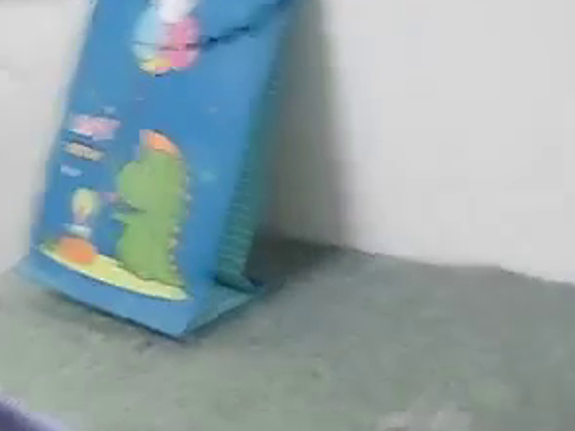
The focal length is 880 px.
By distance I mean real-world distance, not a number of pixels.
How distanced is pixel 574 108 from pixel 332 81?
0.519 feet

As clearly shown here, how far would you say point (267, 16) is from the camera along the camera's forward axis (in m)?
0.556

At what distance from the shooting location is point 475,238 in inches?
22.36

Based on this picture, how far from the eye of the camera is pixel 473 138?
1.777 feet

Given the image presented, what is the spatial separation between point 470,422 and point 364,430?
0.051m

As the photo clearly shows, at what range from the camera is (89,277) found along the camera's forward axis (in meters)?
0.614

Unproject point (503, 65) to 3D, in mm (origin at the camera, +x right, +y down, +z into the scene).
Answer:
(119, -82, 513)

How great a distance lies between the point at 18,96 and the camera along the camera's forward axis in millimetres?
833

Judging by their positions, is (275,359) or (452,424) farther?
(275,359)

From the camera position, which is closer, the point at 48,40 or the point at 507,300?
the point at 507,300

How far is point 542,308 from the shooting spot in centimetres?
51.5

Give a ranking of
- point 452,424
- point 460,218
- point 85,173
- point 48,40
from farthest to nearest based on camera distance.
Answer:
point 48,40, point 85,173, point 460,218, point 452,424

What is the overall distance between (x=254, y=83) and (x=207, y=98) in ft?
0.124

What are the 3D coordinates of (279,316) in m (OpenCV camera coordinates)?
(-0.005, 0.065, 0.564)

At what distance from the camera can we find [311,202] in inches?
25.43

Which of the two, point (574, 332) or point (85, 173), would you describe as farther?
point (85, 173)

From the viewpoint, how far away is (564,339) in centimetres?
48.4

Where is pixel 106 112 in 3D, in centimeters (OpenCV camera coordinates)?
(-12.9, -7.4, 63.2)

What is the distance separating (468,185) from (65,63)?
0.382 meters

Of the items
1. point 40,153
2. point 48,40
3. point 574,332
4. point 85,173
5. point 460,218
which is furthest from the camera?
point 40,153

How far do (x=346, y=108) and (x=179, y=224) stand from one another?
133 millimetres

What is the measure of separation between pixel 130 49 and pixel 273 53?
0.126 meters

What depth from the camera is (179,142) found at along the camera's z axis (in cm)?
58.4
